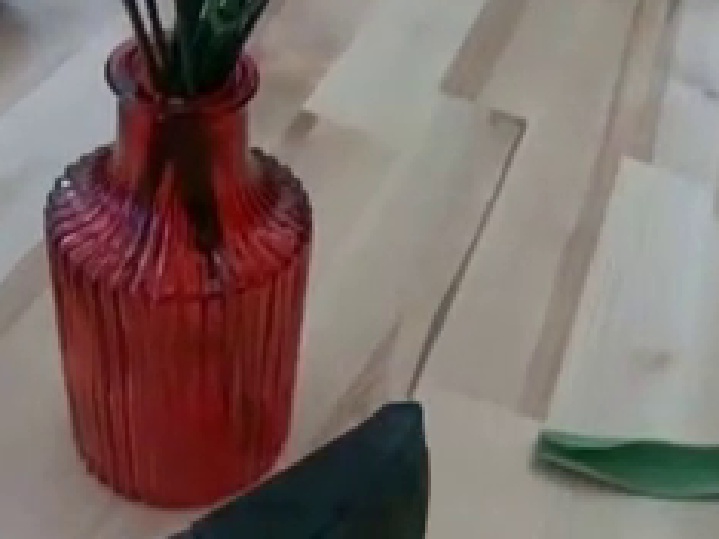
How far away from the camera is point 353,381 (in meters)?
0.324

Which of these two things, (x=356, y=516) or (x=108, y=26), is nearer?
(x=356, y=516)

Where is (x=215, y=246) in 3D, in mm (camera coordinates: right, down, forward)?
(-31, -5, 235)

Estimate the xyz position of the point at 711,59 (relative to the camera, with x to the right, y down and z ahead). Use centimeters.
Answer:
(18.1, -10.9, 48.8)

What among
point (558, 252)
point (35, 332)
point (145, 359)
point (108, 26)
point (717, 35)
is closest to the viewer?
point (145, 359)

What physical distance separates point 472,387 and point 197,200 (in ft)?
0.430

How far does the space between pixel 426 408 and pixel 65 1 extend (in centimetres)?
24.3

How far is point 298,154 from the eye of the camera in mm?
397

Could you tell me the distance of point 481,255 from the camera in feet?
1.213

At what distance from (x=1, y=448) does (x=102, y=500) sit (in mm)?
32

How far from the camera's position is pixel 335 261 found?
0.359 metres

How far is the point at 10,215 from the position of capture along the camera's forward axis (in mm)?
357

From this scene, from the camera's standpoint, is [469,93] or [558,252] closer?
[558,252]

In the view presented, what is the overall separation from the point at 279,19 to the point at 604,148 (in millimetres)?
155

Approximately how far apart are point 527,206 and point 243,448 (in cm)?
16.6

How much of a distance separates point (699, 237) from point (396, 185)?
12.5 cm

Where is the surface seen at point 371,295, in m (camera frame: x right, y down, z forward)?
(0.006, 0.009, 0.350)

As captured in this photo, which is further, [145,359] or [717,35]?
[717,35]

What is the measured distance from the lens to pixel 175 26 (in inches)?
8.30

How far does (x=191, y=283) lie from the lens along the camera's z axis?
236mm

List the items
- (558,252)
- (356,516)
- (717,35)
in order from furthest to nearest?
1. (717,35)
2. (558,252)
3. (356,516)

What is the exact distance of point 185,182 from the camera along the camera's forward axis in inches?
8.95

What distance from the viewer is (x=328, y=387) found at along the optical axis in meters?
0.321
